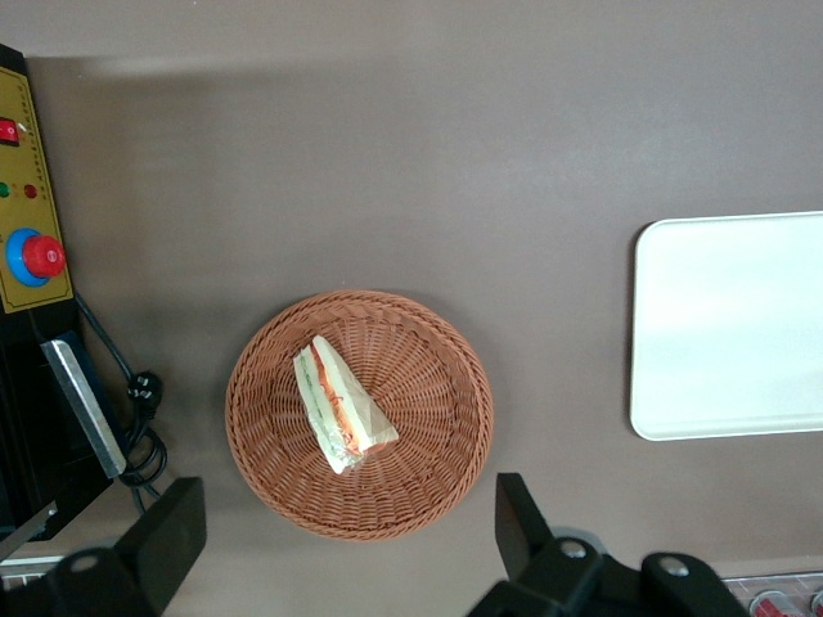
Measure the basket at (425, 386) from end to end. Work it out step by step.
True size ≈ 29.1 cm
Edges: (225, 415), (493, 415)
Apparent size = 493 - 225 = 268 px
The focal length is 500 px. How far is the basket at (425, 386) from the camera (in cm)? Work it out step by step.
Distance = focal length × true size / apparent size = 500 × 29.1 / 268 = 54.3 cm
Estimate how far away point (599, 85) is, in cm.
53.1
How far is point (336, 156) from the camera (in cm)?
54.3
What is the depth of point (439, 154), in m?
0.54
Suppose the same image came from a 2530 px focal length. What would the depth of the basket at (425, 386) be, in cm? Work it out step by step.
Distance = focal length × true size / apparent size = 2530 × 29.1 / 268 = 274.7 cm
